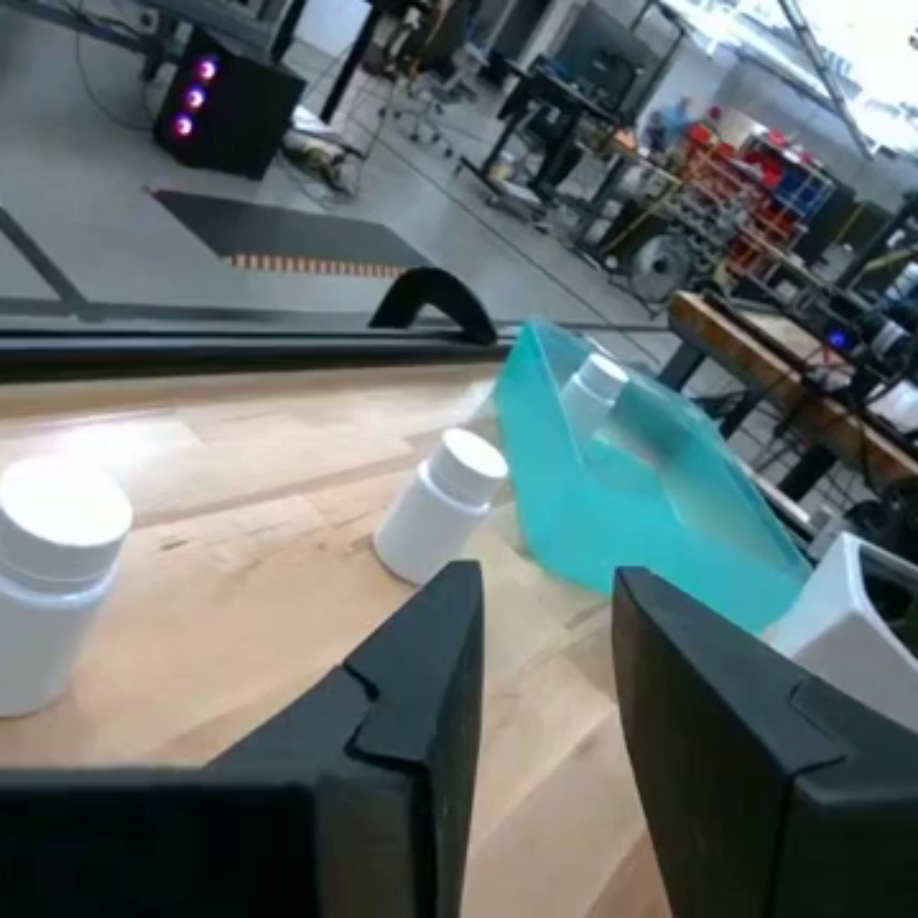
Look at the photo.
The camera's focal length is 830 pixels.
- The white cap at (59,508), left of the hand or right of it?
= left
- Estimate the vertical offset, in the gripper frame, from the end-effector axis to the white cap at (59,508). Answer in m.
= down 0.032
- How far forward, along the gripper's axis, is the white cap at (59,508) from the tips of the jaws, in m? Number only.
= 0.109
